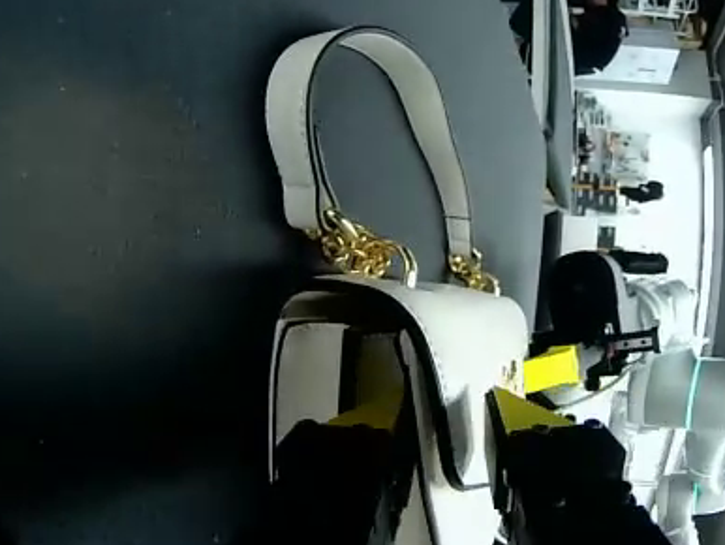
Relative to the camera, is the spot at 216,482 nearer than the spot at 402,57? yes
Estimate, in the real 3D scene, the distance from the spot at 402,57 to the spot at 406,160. The 3D distance between the spot at 402,57 and the spot at 406,160 comes to 5.8 cm.
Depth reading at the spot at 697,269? The distance from the camera to the spot at 697,269 comes out to 367.7 cm.
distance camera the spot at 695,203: From the lens, the spot at 695,203 is about 368.2 cm away.
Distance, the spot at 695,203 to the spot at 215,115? From the spot at 695,203 to the spot at 215,115 it is 558.9 cm.
